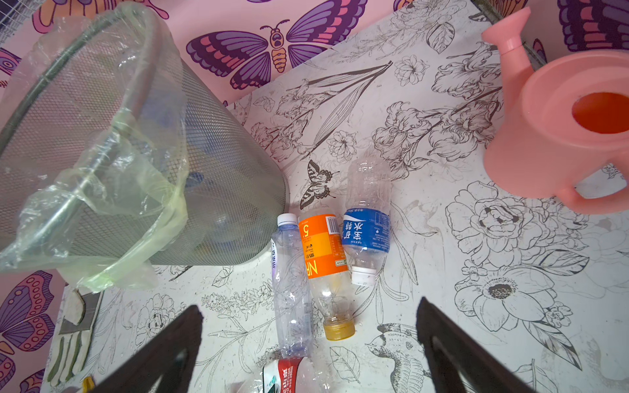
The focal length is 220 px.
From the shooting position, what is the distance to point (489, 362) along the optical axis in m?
0.063

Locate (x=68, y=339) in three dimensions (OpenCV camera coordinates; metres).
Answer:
(-0.552, 0.315, 0.509)

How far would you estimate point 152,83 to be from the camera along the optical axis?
0.546ft

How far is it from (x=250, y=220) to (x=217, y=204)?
0.070 metres

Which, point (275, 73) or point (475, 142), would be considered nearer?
point (475, 142)

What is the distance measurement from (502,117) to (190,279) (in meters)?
0.598

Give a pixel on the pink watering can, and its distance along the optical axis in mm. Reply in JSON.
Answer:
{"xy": [551, 135], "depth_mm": 193}

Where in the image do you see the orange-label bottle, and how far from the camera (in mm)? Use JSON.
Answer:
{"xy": [322, 244], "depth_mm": 303}

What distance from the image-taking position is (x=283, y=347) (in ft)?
1.014

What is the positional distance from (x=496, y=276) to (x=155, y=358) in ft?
1.126

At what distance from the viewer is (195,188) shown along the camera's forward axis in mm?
225

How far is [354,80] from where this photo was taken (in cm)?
44.8

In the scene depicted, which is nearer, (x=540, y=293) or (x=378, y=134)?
(x=540, y=293)

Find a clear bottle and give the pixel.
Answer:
(291,289)

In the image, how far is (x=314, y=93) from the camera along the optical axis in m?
0.480

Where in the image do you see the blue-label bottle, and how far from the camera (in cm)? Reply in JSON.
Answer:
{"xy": [366, 231], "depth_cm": 28.2}

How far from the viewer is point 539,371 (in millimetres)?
231

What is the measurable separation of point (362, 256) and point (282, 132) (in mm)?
303

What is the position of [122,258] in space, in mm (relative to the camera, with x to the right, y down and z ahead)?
(-155, 51, 184)

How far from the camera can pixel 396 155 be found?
365mm

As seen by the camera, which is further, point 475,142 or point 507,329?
point 475,142
